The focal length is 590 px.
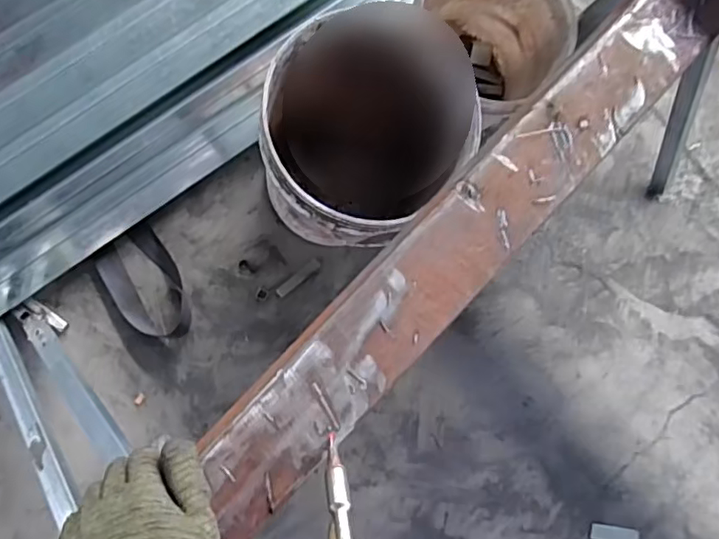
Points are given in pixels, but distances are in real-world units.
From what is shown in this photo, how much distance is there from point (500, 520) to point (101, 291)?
882 millimetres

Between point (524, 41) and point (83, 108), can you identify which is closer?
point (83, 108)

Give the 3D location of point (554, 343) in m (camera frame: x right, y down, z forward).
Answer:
(0.380, 0.147, 1.210)

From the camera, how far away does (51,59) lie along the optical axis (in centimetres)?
99.3

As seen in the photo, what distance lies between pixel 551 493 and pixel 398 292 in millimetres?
876

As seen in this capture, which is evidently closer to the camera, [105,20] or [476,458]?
[105,20]

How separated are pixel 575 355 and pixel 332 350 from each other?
34.00 inches

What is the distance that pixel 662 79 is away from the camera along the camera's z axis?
0.559 meters

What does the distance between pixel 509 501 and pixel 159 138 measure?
0.953m

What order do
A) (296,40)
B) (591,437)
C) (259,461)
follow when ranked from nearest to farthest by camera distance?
(259,461) → (296,40) → (591,437)

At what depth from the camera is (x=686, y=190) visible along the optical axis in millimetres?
1265

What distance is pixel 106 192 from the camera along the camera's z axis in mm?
995

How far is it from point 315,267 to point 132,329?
1.191ft

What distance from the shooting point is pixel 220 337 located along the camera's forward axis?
1094 mm

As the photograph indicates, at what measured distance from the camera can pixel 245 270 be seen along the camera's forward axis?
110.9cm

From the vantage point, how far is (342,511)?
426 mm

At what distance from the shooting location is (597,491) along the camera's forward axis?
1208 millimetres

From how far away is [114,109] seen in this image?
3.249ft

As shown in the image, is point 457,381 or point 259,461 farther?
point 457,381

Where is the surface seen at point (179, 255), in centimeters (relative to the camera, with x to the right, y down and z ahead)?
(-34.2, -2.6, 108.4)

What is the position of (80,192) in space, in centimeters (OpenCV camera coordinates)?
(-48.1, -13.3, 97.3)

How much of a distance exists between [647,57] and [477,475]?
85.2 cm

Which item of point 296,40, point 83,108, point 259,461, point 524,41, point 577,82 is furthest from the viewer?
point 524,41
